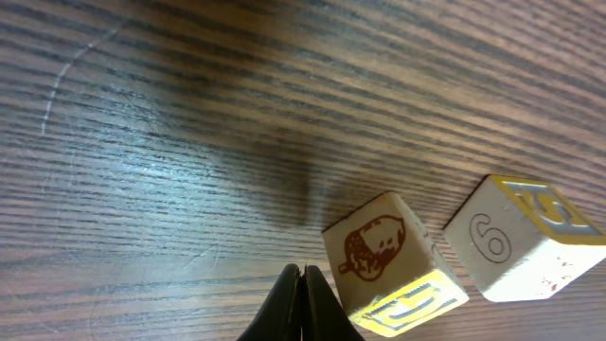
Q: how far between the spot at (244, 143) and the spot at (83, 168)
A) 0.071 m
B) 0.231 m
C) 0.128 m
D) 0.040 m
A: D
Q: Relative to the spot at (244, 143), how far back does the spot at (546, 144) sit?
A: 0.022 m
Q: Is the spot at (239, 277) more remote from the camera than the spot at (317, 318)?
A) Yes
B) No
A: A
Q: distance from camera to the spot at (83, 168)?
A) 0.144 m
B) 0.278 m
C) 0.075 m
A: C
Q: How far into the scene is the spot at (373, 71), counting from the camera?
A) 0.073 m
B) 0.034 m
C) 0.016 m
D) 0.008 m
A: A
Q: Is the camera more than 0.12 m away from the spot at (142, 56)?
A) No
B) Yes
A: A
Q: distance from the spot at (317, 318) to the spot at (142, 56)?
A) 0.137 m
B) 0.063 m
C) 0.014 m
D) 0.029 m
A: B
Q: Now find how far the spot at (546, 144) is from the spot at (239, 277).
A) 0.242 m
B) 0.057 m
C) 0.117 m
A: C
